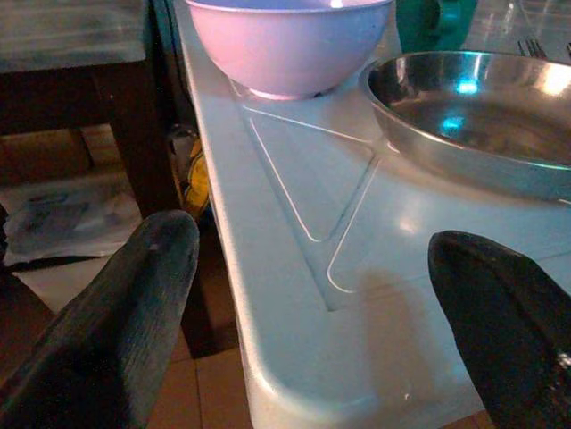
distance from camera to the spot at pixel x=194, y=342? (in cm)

80.2 cm

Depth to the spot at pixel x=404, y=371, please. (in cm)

10.2 cm

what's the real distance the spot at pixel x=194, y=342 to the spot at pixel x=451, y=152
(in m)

0.767 m

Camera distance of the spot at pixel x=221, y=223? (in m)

0.159 m

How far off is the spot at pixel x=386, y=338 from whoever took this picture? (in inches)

4.3 in

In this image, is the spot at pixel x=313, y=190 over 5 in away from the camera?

yes

